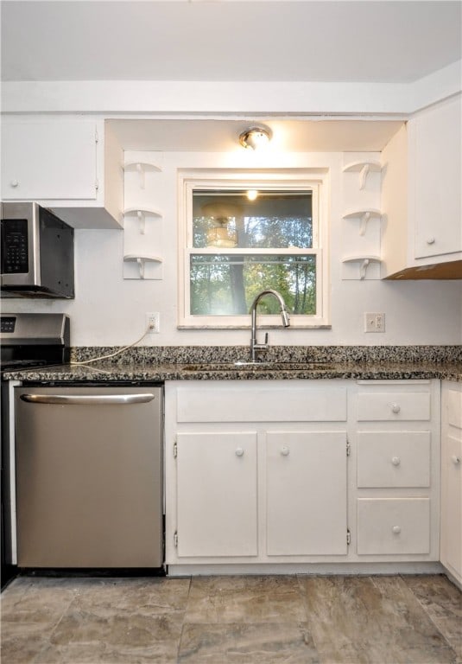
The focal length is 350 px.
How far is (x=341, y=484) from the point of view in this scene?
1.52 m

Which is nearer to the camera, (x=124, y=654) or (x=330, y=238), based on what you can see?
(x=124, y=654)

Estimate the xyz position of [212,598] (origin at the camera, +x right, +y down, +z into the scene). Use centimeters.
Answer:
(-8, 107, 142)

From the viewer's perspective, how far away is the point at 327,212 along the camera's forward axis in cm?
208

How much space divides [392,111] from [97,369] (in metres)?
1.87

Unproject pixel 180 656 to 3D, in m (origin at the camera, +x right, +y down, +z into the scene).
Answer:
(-0.17, 1.08, 1.18)

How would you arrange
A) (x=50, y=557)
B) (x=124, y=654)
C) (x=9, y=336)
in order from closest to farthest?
(x=124, y=654) < (x=50, y=557) < (x=9, y=336)

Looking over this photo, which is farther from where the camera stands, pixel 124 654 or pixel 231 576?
pixel 231 576

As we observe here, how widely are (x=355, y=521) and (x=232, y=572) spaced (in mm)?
584

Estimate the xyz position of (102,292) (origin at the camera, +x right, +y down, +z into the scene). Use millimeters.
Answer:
(-748, -229, 2051)

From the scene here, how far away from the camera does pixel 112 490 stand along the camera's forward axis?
1.49m

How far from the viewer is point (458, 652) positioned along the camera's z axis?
1.19 meters

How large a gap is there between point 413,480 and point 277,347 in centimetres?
92

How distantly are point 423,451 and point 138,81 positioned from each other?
2.10 meters

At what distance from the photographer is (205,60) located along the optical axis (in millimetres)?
1516

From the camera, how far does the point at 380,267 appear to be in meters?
2.06

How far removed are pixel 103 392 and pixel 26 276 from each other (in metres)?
0.68

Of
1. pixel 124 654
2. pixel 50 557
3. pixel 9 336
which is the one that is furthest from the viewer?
pixel 9 336

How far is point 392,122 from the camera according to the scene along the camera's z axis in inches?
68.3

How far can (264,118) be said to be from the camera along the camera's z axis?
5.57 feet

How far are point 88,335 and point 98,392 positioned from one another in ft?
2.18

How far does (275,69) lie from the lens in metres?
1.58

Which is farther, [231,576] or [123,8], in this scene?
[231,576]
